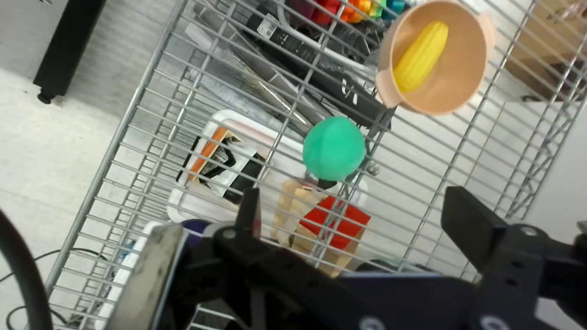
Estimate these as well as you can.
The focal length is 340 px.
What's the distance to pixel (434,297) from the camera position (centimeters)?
Approximately 8.9 cm.
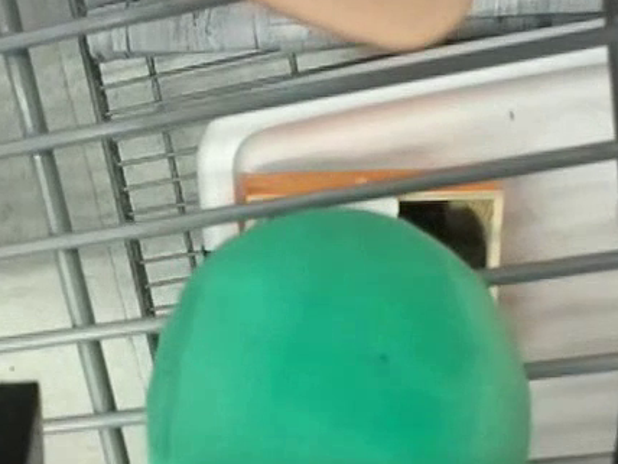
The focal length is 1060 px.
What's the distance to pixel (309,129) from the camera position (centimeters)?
Approximately 61.9 cm.
